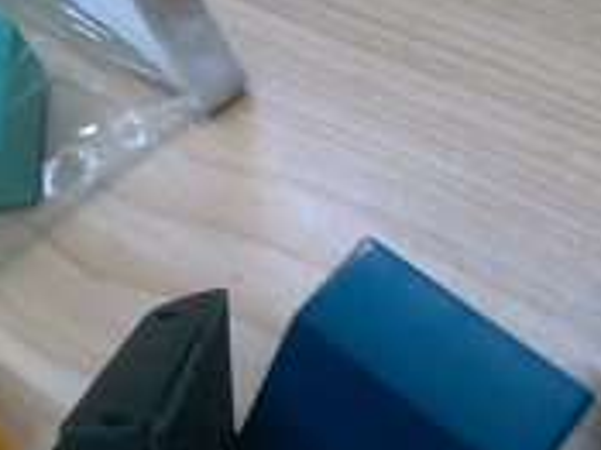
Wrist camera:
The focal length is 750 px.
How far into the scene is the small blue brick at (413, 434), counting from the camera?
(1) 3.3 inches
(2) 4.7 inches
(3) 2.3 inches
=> 1
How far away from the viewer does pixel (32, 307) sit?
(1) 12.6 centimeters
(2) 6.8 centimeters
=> 1
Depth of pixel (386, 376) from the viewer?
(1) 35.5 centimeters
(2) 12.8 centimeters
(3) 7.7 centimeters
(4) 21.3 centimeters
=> 3
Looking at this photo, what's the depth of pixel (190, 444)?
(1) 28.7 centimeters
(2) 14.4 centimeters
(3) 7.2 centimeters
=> 3
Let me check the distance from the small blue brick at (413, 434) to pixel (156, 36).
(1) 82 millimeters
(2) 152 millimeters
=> 1
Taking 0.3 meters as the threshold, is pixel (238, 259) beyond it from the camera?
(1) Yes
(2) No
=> 2
